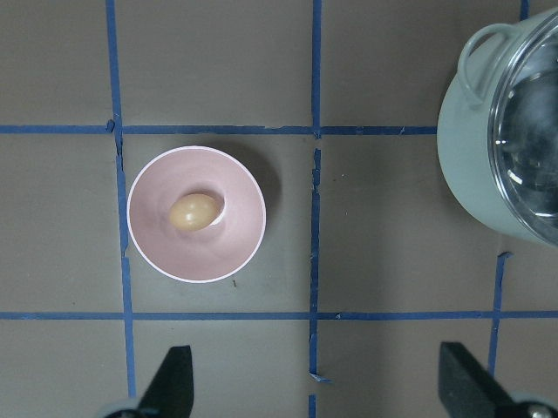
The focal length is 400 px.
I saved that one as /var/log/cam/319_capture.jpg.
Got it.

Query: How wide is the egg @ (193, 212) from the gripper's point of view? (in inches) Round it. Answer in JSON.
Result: {"estimate_in": 2}
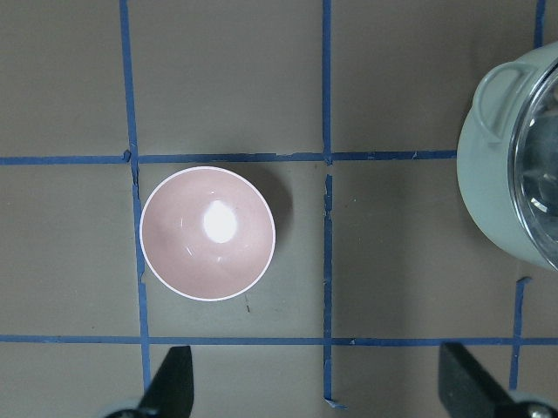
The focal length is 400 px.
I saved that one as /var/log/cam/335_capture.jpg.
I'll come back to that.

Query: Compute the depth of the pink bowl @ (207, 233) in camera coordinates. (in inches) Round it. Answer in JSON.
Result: {"estimate_in": 20}
